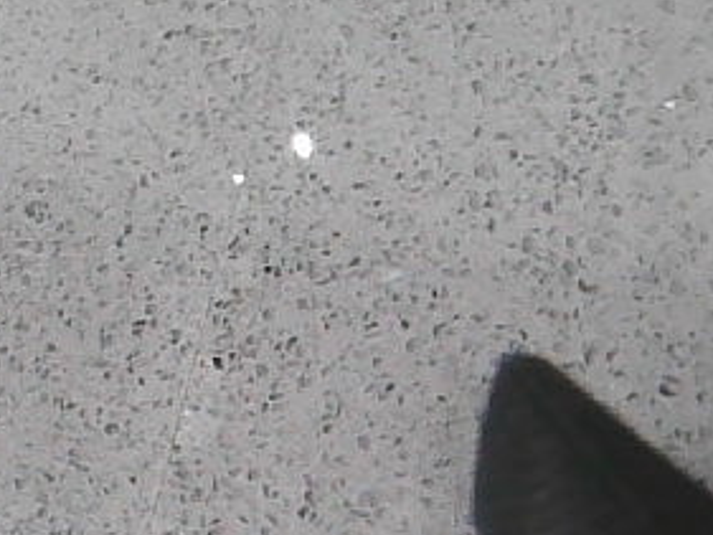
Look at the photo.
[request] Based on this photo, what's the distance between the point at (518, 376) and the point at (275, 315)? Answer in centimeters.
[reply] 18.1 cm
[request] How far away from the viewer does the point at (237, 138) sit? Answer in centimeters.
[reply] 30.5 cm
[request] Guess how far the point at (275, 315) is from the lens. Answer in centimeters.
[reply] 28.9 cm
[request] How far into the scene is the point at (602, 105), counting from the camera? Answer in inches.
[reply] 11.1 in
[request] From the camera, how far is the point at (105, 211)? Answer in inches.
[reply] 12.2 in
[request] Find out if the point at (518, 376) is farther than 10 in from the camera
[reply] No
